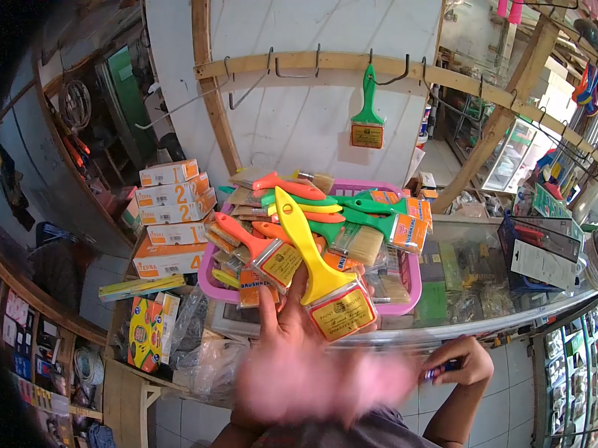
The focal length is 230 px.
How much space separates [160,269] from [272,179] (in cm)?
43.3

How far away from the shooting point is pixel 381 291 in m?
0.35

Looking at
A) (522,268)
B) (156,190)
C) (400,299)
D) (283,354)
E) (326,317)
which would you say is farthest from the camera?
(156,190)

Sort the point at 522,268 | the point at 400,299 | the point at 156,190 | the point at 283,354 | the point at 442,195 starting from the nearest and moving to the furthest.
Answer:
the point at 283,354 < the point at 400,299 < the point at 522,268 < the point at 156,190 < the point at 442,195

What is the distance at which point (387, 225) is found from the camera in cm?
39.9

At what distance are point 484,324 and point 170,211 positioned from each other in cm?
90.3

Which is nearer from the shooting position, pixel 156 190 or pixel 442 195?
pixel 156 190

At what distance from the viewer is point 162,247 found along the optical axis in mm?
610

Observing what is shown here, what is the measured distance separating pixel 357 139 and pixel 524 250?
533 millimetres

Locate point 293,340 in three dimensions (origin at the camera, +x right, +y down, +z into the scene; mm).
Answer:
(-11, 137, 248)

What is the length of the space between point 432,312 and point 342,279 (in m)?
0.53

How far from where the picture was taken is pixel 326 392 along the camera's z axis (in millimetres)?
201

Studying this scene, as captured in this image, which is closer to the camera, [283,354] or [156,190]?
[283,354]

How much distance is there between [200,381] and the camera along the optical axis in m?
0.42

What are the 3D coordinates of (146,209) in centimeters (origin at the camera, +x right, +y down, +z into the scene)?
(-47.9, -4.6, 60.0)

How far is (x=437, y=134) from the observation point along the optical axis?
2.74m

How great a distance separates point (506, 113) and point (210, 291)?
762 mm

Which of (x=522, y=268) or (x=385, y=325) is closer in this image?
(x=522, y=268)

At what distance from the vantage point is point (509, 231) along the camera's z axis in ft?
1.51

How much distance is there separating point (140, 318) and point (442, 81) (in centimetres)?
90.9

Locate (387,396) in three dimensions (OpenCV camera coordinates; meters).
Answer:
(0.100, 0.213, 0.208)

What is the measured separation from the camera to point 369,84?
1.222 feet

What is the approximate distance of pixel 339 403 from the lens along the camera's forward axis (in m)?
0.20
